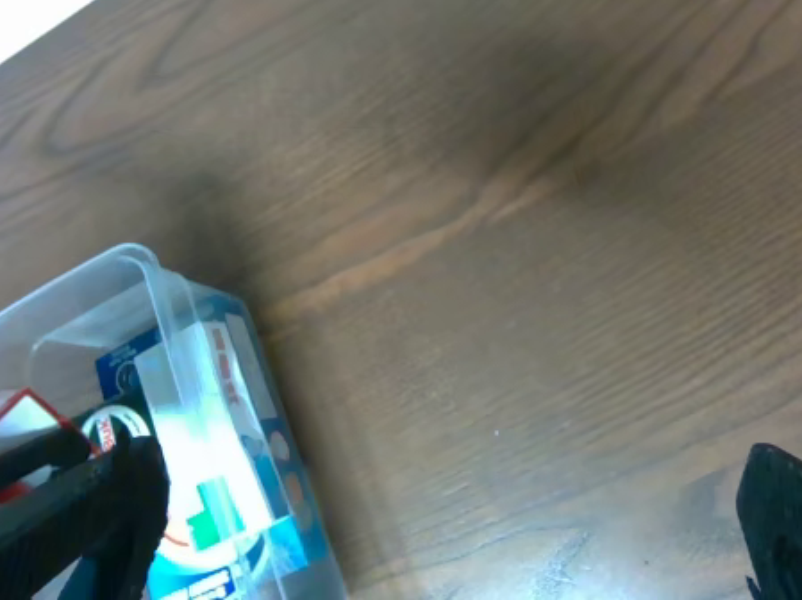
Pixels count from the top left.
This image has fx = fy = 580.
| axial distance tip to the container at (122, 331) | 0.24 meters. |
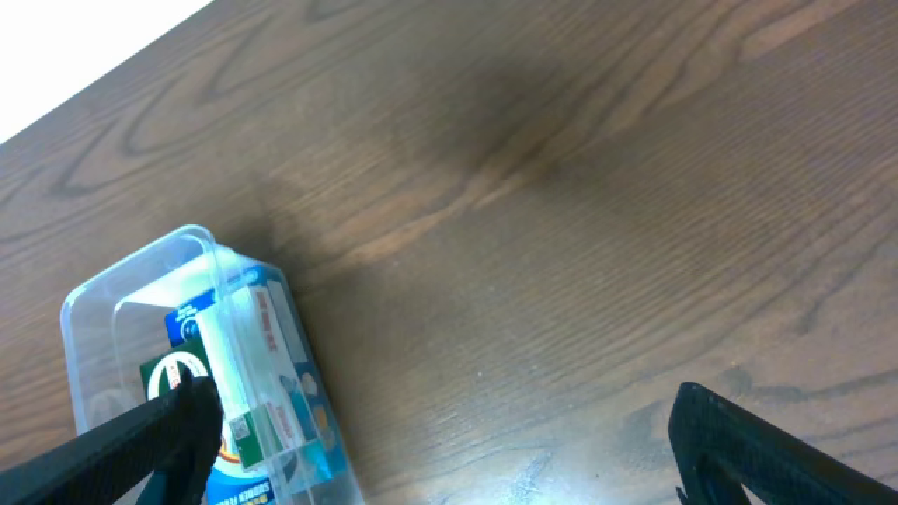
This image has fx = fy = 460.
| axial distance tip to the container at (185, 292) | 0.22 meters. |
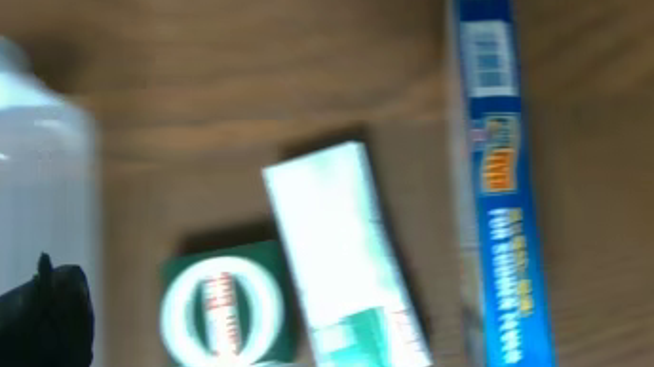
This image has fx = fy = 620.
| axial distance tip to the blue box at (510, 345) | 0.10 meters. |
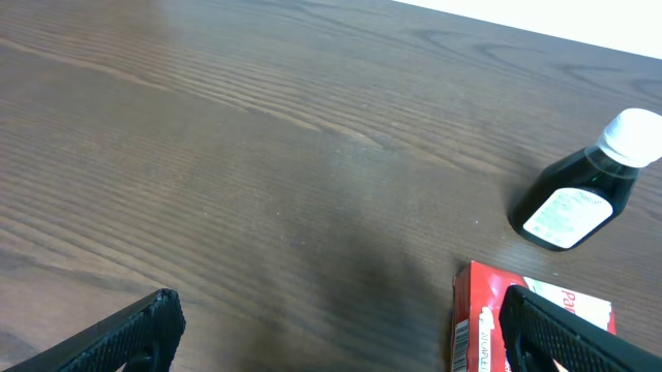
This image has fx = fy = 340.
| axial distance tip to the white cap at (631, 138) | 0.11 meters. |
